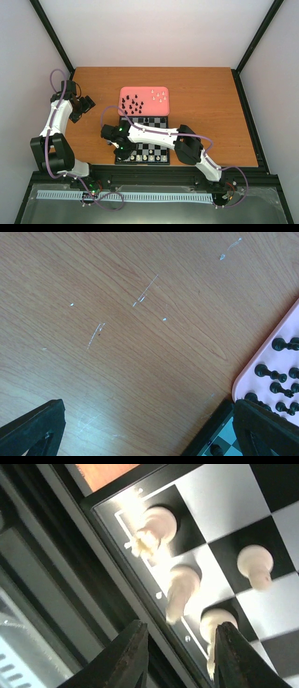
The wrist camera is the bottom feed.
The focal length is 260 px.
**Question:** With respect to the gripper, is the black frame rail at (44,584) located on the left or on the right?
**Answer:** left

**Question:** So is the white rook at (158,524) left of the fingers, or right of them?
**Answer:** left

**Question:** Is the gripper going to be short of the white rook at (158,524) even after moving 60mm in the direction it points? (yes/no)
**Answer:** no

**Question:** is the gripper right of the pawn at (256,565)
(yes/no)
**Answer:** no

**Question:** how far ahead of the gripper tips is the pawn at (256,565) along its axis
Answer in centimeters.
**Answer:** 2.4

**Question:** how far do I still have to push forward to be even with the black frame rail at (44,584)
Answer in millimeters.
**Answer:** 68

